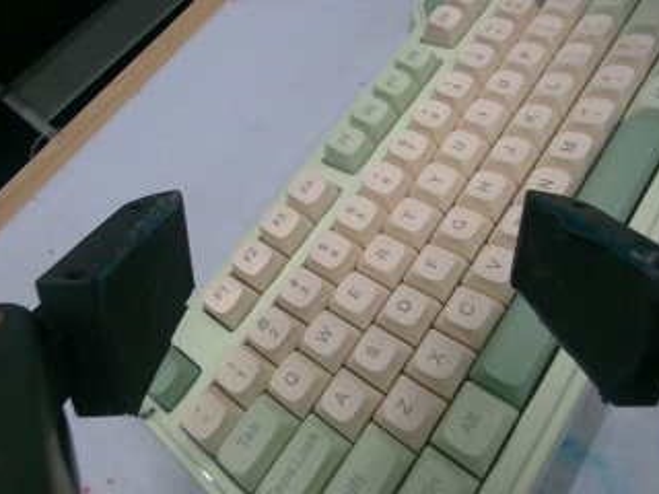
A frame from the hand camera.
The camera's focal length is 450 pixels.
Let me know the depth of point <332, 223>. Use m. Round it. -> 0.19 metres
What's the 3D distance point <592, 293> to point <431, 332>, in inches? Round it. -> 3 inches
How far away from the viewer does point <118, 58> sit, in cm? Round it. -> 150 centimetres
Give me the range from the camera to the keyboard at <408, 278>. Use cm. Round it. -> 16 centimetres
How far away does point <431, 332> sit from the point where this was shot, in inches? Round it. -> 6 inches
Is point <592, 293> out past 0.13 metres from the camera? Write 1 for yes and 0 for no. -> 0
